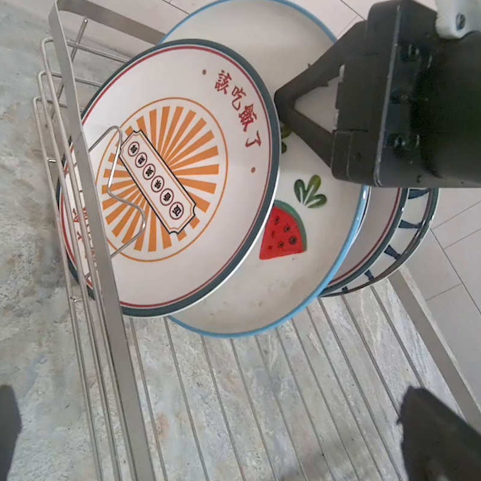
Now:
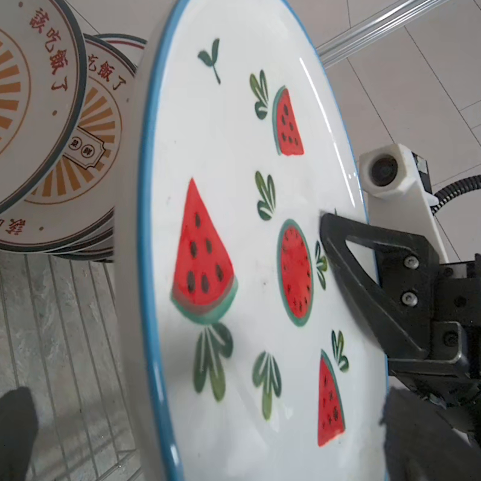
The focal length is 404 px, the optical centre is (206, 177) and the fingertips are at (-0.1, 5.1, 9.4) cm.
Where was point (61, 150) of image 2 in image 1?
[268, 206]
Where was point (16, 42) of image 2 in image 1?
[207, 108]
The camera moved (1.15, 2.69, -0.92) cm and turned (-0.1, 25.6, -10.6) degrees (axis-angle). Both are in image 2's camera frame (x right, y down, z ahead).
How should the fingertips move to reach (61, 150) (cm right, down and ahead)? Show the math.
Same point in image 1: (268, 206)
Lens distortion: small
With the camera's turn undone = (268, 206) rotated by (0.1, -25.6, 10.6) degrees = (78, 200)
Parallax in y = 200 - 150 = 50 px
Pixels from centre = 200 - 177 = 23 px
Depth = (focal length * move down - pixels from centre * move ahead) / parallax = (404 * 2.69 - 23 * (-0.92)) / 50 = (1086.76 - (-21.16)) / 50 = 1107.92 / 50 = 22.2 cm
Right of the camera = (x - centre x) * depth / focal length = (61 - 206) * 22.2 / 404 = -8.0 cm
Down from the camera = (y - centre y) * depth / focal length = (150 - 177) * 22.2 / 404 = -1.5 cm
Offset = (right, down, depth) - fingertips = (-8.0, -1.5, 22.2) - (-0.1, 5.1, 9.4) = (-7.9, -6.6, 12.8) cm
Is that point where the fingertips would close? no
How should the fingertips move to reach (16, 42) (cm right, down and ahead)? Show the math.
Same point in image 1: (207, 108)
Lens distortion: small, but non-square pixels can throw off triangulation
Depth ~ 26.0 cm
Right of the camera ~ -12.2 cm
Down from the camera ~ -8.2 cm
Offset = (right, down, depth) - fingertips = (-12.2, -8.2, 26.0) - (-0.1, 5.1, 9.4) = (-12.1, -13.3, 16.6) cm
Is that point where the fingertips would close? no
